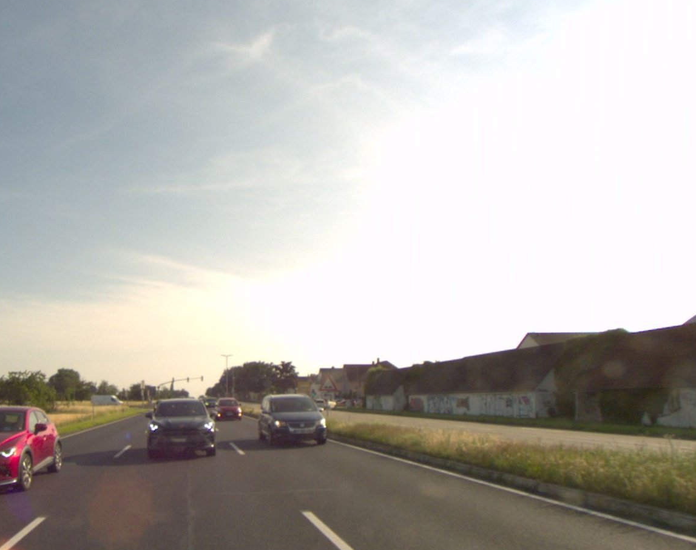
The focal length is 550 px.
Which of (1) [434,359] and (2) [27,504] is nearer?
(2) [27,504]

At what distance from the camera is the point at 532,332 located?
82.4m

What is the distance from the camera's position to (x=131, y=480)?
10.1m

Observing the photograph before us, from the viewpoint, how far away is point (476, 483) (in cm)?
1063

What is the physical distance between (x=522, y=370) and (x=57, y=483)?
51.2 m

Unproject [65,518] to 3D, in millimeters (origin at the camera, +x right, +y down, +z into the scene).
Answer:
(-3903, 3324, 6616)

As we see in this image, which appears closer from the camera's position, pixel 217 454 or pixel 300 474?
pixel 300 474

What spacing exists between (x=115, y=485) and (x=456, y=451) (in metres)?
7.42

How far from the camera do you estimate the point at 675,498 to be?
292 inches

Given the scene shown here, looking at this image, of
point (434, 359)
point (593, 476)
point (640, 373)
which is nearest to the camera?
point (593, 476)

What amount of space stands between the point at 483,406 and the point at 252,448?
45.7 meters

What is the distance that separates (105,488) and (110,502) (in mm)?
1607

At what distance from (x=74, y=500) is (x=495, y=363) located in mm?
57797

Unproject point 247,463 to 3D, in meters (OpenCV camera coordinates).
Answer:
(-2.47, 4.63, 13.33)

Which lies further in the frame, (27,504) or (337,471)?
(337,471)

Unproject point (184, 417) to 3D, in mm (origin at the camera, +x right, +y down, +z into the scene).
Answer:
(-4978, 4219, 16142)

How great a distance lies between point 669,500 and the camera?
7.45 metres

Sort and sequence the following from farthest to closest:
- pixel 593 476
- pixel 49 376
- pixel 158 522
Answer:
pixel 49 376 > pixel 593 476 > pixel 158 522

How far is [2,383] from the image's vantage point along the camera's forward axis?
5719cm

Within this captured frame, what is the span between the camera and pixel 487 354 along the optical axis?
66.0m

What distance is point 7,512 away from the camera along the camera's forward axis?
6.76 meters

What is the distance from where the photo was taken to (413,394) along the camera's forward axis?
7643cm

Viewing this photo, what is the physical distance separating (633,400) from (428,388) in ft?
106
